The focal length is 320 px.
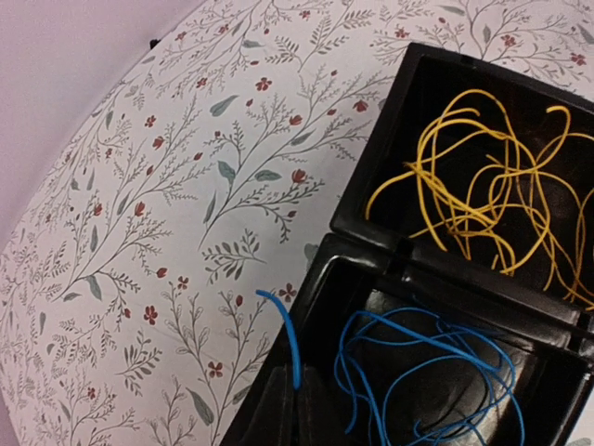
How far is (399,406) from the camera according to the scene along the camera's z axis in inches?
6.62

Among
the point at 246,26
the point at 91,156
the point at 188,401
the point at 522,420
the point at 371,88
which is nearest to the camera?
the point at 522,420

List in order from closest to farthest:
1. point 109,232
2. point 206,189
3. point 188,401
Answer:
point 188,401
point 206,189
point 109,232

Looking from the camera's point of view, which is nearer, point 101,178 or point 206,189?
point 206,189

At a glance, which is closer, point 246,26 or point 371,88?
point 371,88

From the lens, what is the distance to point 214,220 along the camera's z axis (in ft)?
0.836

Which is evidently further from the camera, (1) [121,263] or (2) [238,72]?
(2) [238,72]

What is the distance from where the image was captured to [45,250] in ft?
1.101

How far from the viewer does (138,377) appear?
0.772 feet

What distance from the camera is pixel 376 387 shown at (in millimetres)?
177

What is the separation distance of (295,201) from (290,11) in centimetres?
23.6

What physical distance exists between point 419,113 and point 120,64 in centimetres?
44.7

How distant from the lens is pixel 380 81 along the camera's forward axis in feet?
0.803

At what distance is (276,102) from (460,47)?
0.179m

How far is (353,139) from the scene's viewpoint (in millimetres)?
236

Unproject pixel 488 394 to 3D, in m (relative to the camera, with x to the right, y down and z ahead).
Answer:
(0.122, 0.110, 0.151)

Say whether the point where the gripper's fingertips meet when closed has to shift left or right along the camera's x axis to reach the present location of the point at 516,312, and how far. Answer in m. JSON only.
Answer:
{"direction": "right", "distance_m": 0.089}

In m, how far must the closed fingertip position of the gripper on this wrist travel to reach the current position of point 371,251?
0.061

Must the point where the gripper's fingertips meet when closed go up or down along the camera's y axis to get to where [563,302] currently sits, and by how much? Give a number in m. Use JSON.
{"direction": "up", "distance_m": 0.017}

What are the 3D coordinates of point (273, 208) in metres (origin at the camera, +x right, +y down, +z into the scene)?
(-0.016, -0.008, 0.241)

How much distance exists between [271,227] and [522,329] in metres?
0.179

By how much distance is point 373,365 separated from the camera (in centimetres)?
18.2

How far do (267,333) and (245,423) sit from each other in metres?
0.091

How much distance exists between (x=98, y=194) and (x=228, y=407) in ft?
0.891

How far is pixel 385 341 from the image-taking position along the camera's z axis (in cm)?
18.4

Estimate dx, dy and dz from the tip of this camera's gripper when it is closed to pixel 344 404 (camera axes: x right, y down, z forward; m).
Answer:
(0.032, 0.068, 0.085)

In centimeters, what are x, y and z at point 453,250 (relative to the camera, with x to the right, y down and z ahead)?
(10.2, 2.0, 18.5)
